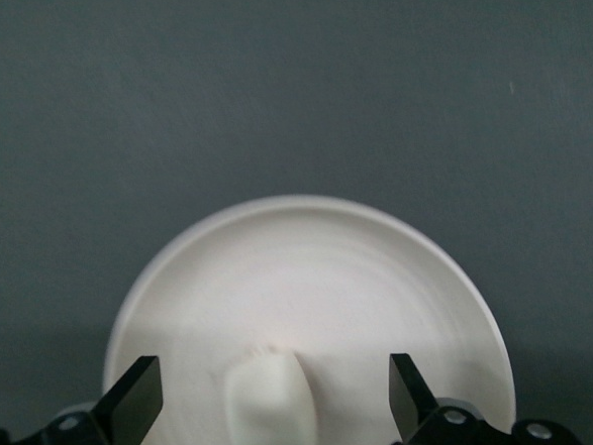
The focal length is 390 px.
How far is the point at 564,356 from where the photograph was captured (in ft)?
0.657

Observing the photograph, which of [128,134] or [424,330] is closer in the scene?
[424,330]

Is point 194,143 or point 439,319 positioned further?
point 194,143

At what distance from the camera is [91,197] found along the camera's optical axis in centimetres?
22.8

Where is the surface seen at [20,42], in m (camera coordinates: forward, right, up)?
(0.233, -0.162, 0.106)

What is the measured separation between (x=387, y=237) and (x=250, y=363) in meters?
0.102

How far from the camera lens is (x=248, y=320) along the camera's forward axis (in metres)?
0.216

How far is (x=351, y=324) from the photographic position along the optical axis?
0.211 meters

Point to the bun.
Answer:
(269, 406)

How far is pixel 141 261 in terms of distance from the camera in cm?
22.6

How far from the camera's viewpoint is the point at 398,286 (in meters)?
0.205

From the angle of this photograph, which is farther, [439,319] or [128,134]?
[128,134]

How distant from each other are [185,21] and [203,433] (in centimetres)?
23.3

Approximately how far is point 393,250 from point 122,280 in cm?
15.4

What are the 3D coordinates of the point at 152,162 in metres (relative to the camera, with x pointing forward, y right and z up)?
(0.225, -0.083, 0.034)

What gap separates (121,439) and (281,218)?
0.120m

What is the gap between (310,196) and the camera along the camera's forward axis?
21.6cm

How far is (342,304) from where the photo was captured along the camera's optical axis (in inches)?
8.31
